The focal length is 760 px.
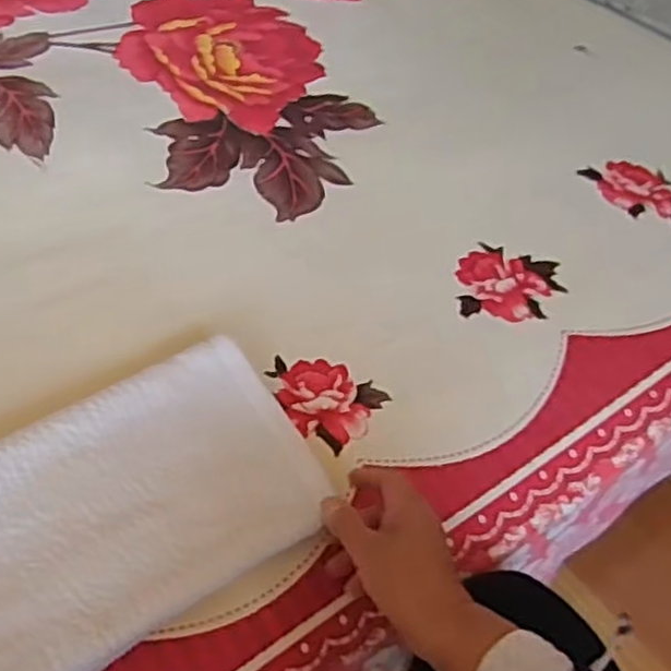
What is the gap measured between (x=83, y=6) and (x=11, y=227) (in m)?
0.471

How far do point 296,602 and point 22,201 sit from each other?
49.1 cm

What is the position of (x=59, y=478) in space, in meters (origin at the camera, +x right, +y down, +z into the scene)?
(-0.204, 0.105, 0.546)

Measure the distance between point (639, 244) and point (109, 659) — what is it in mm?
637

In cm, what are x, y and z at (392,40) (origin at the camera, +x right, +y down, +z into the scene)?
(7.4, -40.6, 105.2)

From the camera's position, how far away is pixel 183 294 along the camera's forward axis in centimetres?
73.5

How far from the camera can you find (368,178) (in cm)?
86.2

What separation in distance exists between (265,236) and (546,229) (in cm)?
28.8

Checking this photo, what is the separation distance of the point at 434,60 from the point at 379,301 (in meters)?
0.445

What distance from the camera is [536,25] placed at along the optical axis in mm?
1089

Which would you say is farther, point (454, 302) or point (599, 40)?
point (599, 40)

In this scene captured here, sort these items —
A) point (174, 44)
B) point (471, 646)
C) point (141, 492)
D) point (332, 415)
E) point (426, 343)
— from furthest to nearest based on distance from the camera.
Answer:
point (174, 44) → point (426, 343) → point (332, 415) → point (141, 492) → point (471, 646)

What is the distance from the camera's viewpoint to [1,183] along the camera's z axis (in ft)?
2.518

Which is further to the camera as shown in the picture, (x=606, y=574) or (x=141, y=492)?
(x=606, y=574)

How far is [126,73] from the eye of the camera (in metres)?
0.934

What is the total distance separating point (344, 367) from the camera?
0.685 m

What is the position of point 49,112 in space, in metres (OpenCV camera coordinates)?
(-0.342, -0.266, 0.857)

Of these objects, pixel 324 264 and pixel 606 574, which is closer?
pixel 324 264

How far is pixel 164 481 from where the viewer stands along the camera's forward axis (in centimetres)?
56.6

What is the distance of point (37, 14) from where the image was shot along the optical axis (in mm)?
1002

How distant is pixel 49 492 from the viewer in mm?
538

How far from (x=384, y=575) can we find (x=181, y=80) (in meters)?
0.686

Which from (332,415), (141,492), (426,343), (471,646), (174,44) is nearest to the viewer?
(471,646)
